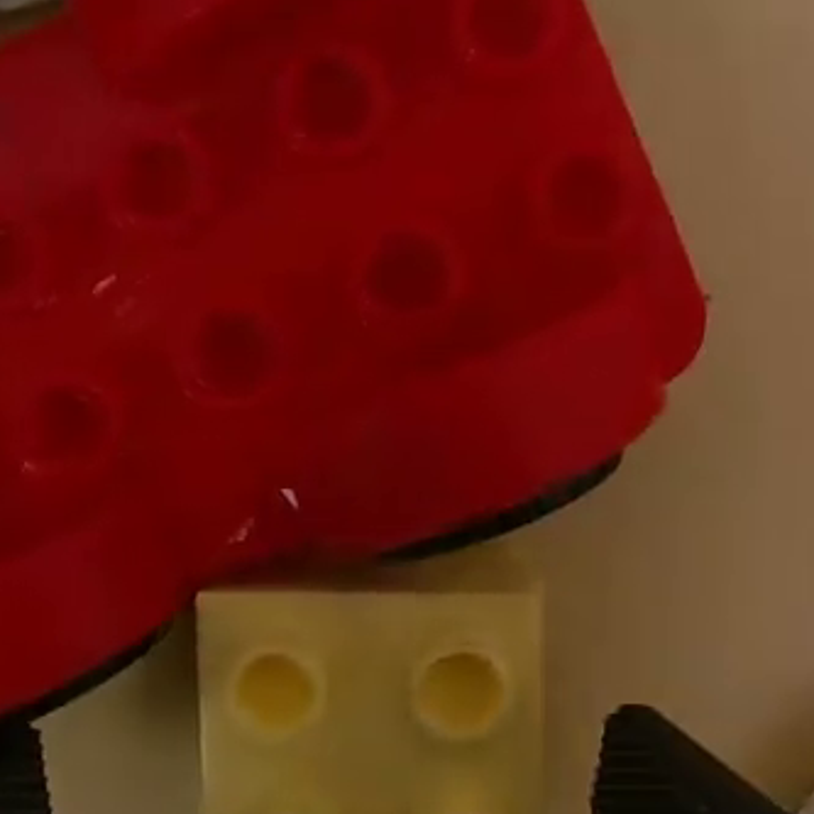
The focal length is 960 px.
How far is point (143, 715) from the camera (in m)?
0.112
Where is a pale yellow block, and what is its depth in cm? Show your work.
Pixel: (372, 705)
Edge pixels: (203, 762), (540, 757)
Apparent span = √((540 - 203)² + (762 - 757)²) = 337 px
Physical span ≈ 3.1 cm
Depth = focal length · physical span / apparent span = 960 · 3.1 / 337 = 8.8 cm
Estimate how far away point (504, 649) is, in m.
0.087
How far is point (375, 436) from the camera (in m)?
0.081
